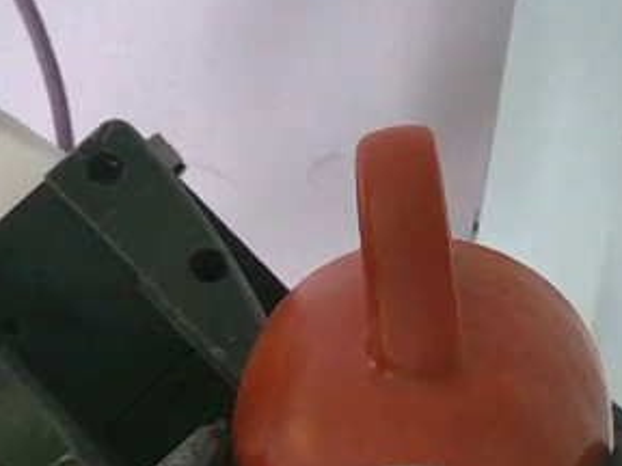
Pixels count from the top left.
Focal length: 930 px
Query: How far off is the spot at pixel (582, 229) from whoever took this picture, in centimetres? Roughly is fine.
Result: 65 cm.
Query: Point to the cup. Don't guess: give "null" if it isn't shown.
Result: (422, 443)
